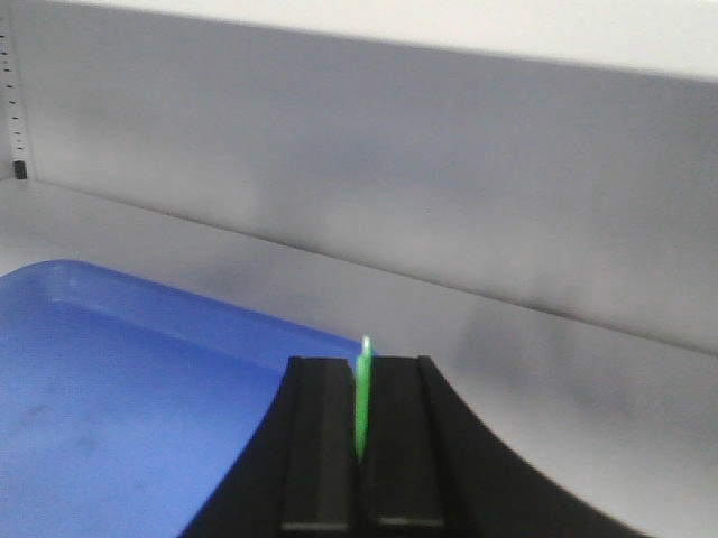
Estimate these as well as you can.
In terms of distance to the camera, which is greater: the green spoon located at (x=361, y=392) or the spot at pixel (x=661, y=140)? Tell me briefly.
That's the spot at pixel (x=661, y=140).
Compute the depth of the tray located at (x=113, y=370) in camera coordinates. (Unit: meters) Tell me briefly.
Looks like 0.405 m.
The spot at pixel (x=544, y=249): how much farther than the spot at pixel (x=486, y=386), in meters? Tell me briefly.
It's 0.095 m deeper.
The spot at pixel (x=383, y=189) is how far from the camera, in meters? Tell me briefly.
About 0.564 m.
